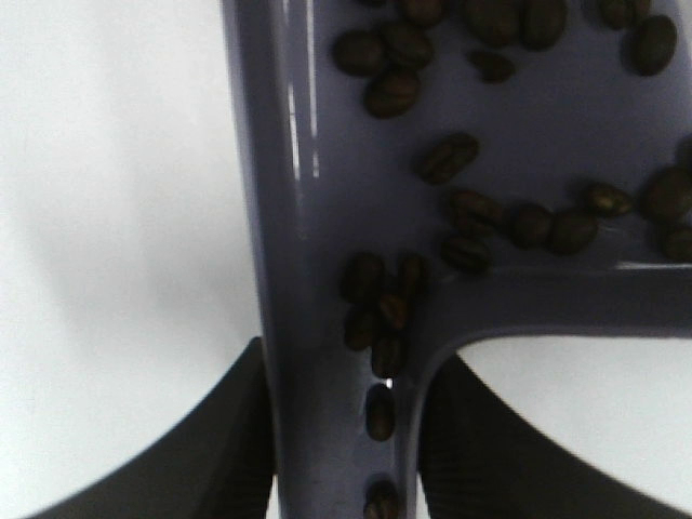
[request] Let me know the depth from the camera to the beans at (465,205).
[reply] 10.8 cm
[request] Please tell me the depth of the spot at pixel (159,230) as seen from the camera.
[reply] 11.8 cm
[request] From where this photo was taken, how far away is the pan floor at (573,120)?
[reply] 10.4 cm
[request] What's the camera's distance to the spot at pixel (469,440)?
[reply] 7.8 cm
